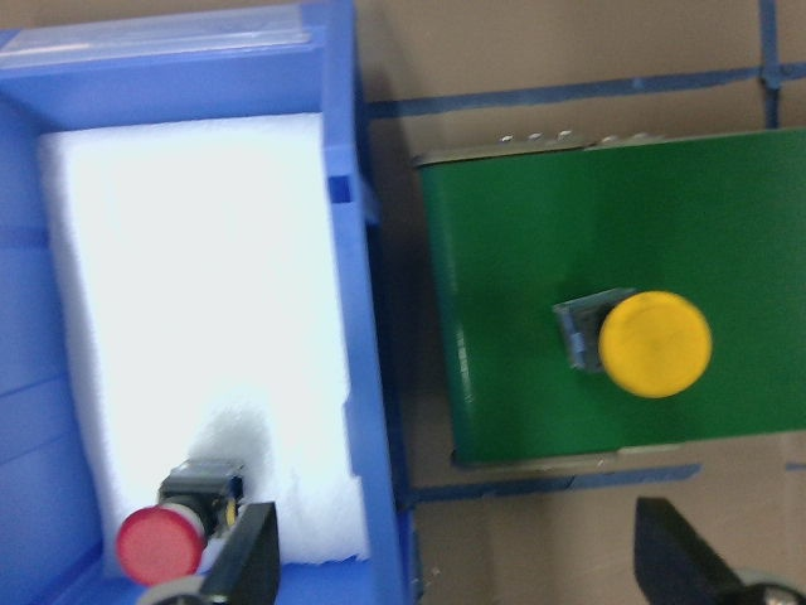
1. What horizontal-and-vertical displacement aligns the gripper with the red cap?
12.3 cm left, 6.2 cm down
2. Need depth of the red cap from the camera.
around 26.0 cm
